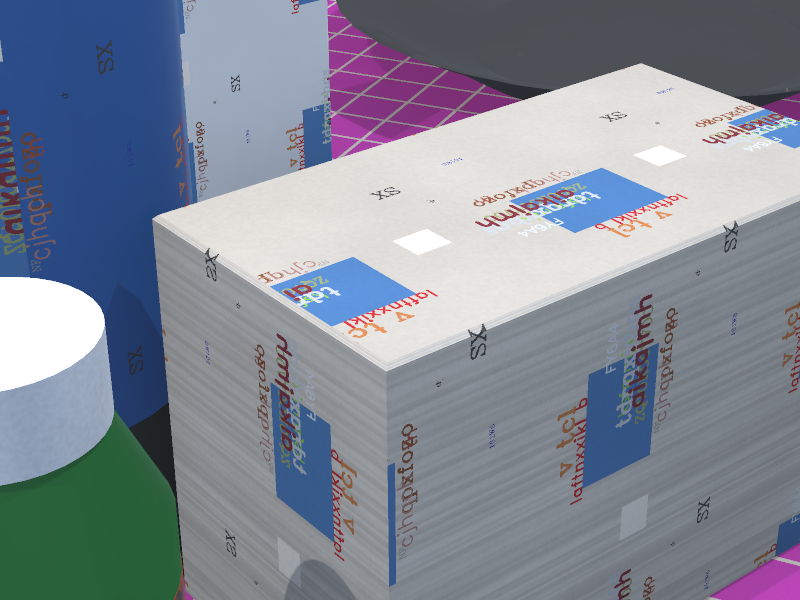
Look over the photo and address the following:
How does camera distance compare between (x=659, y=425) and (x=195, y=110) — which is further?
(x=195, y=110)

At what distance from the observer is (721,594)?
0.302 m

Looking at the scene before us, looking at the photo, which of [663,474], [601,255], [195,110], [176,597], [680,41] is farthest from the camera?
[680,41]

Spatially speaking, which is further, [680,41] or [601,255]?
[680,41]

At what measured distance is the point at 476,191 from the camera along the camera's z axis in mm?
273

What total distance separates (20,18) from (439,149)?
8.3cm

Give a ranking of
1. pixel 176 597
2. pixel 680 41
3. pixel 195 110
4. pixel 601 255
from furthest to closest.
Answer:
pixel 680 41 → pixel 195 110 → pixel 601 255 → pixel 176 597

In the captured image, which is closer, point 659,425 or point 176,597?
point 176,597

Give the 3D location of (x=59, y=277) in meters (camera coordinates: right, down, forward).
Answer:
(-0.056, -0.004, 0.260)

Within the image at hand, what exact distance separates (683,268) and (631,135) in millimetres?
45

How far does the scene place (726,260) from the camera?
263 millimetres

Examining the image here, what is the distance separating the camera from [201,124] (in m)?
0.441

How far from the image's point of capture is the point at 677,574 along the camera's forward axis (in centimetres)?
29.1

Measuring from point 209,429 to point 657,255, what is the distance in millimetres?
82

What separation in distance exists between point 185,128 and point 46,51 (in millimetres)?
44

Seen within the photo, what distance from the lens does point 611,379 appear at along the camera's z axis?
25.6 centimetres

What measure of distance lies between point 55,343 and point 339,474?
6.0cm

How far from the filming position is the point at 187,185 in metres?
0.286

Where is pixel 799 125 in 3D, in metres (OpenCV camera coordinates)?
(0.075, -0.033, 0.297)

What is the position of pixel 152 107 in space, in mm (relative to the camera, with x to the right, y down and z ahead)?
(-41, -32, 265)

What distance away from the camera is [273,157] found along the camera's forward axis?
46.2 cm

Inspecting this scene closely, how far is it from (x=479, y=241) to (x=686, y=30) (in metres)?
0.345

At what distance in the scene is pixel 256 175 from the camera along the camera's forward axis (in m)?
0.460
